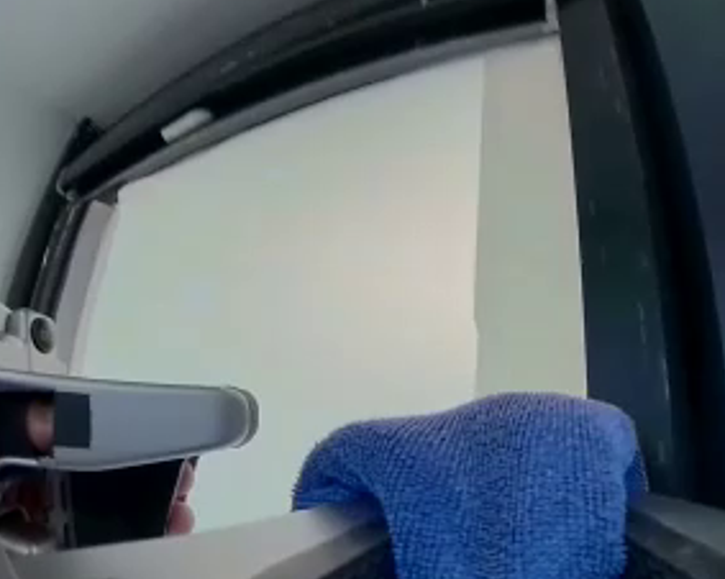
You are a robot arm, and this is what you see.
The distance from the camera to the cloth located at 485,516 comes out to 2.5in.
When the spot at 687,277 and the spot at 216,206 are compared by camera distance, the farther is the spot at 216,206.
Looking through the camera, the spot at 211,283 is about 17.4in away.
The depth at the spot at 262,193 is 17.4in.
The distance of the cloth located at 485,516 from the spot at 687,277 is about 4.7in.
